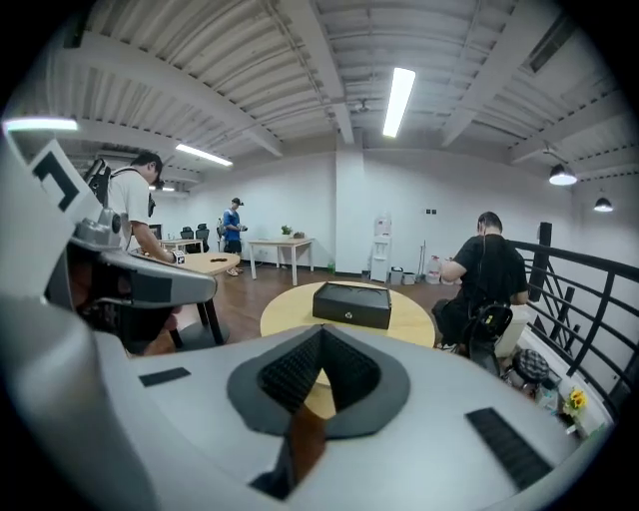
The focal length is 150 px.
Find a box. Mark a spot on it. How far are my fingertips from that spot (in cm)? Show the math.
Where the fingertips would meet: pixel (310, 324), depth ≈ 10.7 cm
Box: pixel (335, 302), depth ≈ 43.5 cm
Ahead = object depth - fingertip depth = 43.5 - 10.7 = 32.8 cm
Right of the fingertips ≈ 5.5 cm
Down from the fingertips ≈ 9.3 cm
Total distance = sqrt(ahead^2 + right^2 + down^2) = sqrt(32.8^2 + 5.5^2 + 9.3^2) = 34.5 cm
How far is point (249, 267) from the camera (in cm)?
340.4
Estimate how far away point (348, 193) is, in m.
2.69
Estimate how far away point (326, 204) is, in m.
3.06
